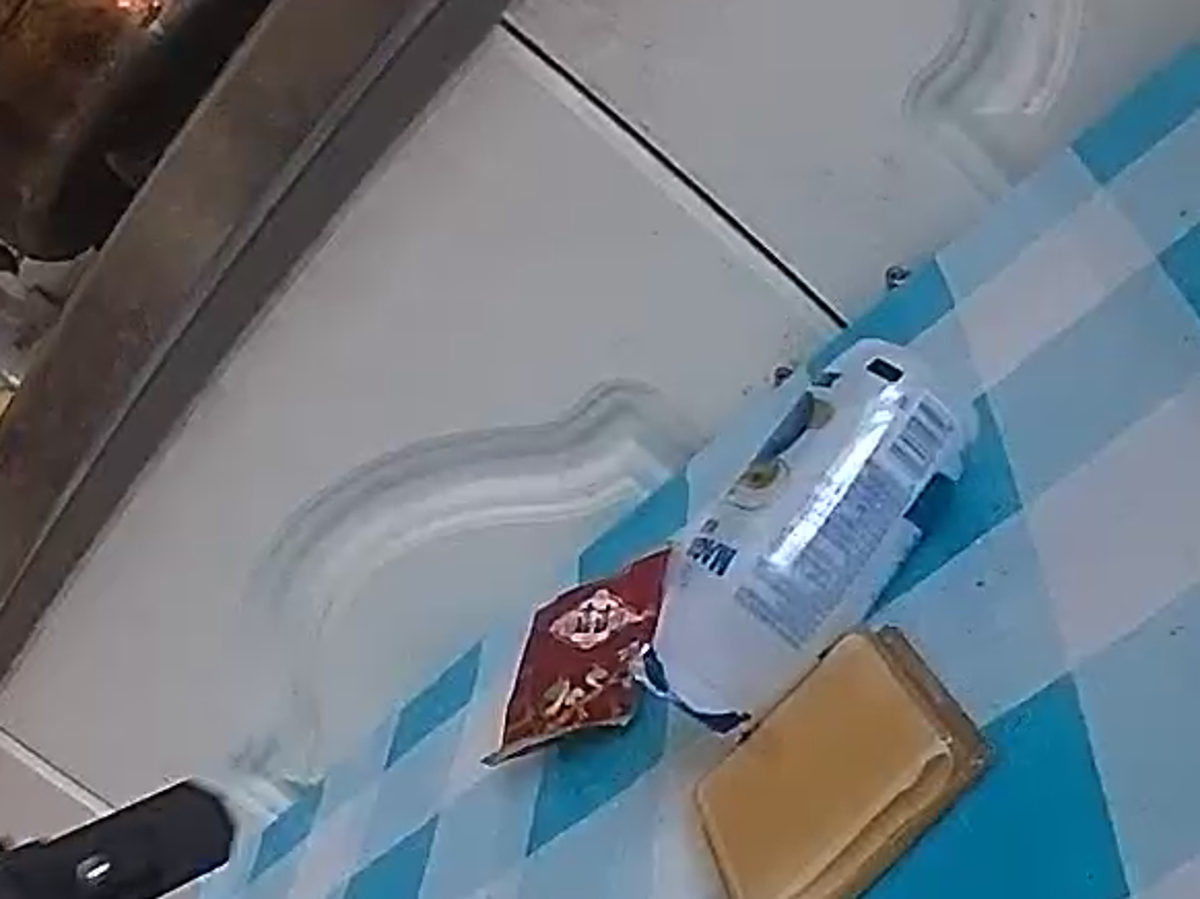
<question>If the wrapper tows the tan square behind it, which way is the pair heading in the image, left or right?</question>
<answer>left</answer>
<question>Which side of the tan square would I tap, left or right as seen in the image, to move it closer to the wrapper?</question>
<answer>right</answer>
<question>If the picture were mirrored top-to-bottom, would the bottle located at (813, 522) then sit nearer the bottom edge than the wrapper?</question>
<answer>yes</answer>
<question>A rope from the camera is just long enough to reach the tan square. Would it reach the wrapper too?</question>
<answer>no</answer>
